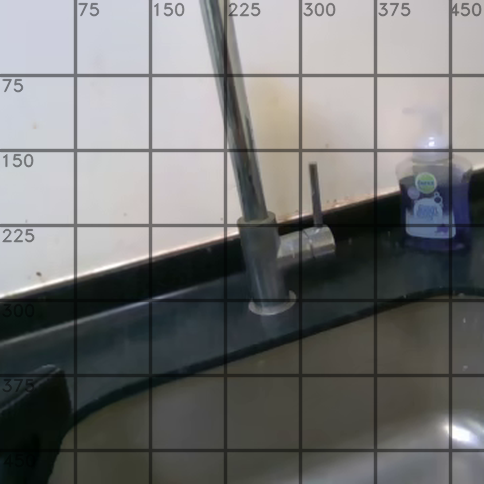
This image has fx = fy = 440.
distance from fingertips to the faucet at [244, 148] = 320 millimetres.
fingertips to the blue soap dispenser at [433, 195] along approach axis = 395 millimetres.
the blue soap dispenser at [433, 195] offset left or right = Right 164 millimetres.
